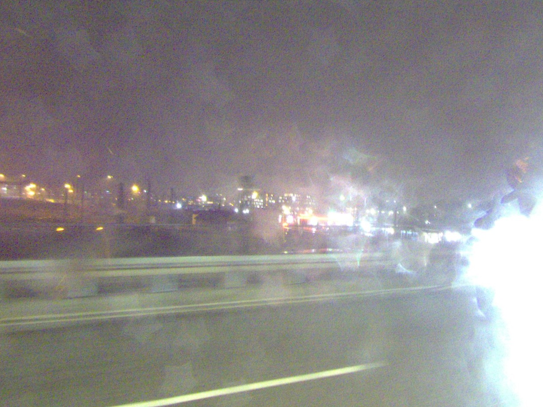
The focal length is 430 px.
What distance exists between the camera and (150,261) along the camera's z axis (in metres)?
7.73

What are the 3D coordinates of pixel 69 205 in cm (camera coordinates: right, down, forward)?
(-1068, 11, 2426)

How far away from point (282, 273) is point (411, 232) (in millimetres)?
6188

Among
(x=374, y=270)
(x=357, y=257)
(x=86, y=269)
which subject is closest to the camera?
(x=86, y=269)

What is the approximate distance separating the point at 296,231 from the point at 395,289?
13.2 ft

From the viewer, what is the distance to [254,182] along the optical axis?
22.8 meters

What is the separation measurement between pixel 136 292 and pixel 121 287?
48cm

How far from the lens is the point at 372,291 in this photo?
8.50 meters

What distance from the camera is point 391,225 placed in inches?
531

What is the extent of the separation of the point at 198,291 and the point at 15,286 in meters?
3.13

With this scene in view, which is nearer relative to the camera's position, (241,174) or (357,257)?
(357,257)

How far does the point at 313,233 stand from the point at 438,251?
11.7 ft

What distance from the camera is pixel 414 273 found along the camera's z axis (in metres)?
10.2

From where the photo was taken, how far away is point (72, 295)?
24.2 ft

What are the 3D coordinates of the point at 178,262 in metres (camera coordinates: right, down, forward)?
(-1.64, 1.02, 7.91)

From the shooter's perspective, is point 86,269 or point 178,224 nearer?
point 86,269

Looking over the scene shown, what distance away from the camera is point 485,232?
15.6 meters

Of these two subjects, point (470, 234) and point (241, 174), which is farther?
point (241, 174)

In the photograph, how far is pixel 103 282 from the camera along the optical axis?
8.32 m

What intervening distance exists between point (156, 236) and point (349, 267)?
4759mm

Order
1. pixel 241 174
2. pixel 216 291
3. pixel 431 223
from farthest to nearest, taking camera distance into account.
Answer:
1. pixel 241 174
2. pixel 431 223
3. pixel 216 291

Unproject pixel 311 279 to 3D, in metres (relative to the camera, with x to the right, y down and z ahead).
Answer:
(0.86, 1.54, 9.01)

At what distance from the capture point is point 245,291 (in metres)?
8.02
